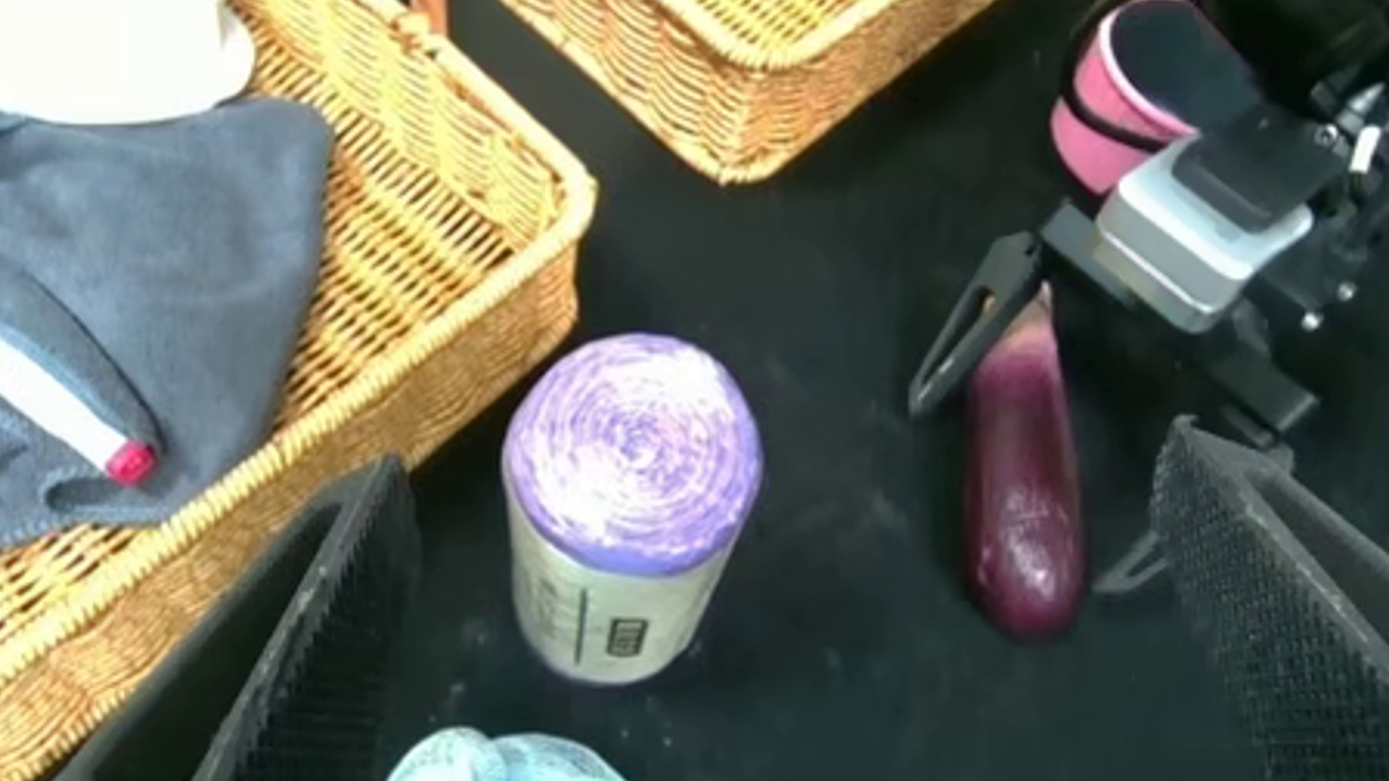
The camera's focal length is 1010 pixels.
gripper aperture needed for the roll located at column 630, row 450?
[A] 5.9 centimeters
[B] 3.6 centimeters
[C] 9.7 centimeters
[A] 5.9 centimeters
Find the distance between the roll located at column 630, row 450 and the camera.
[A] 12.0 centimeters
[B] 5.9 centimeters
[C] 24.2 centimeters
[C] 24.2 centimeters
